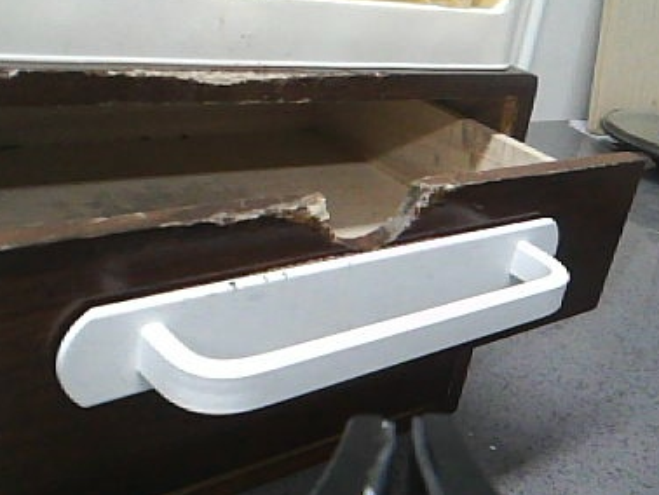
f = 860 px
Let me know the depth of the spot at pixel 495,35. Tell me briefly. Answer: Approximately 40.3 cm.
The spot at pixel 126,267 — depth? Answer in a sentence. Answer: It's roughly 23.7 cm from the lens.
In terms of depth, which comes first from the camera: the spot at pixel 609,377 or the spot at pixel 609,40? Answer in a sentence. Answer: The spot at pixel 609,377 is nearer the lens.
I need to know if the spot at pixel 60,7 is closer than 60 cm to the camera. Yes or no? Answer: yes
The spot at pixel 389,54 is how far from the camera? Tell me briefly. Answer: Close to 37.5 cm.
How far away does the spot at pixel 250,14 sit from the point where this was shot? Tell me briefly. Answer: 32.6 cm.
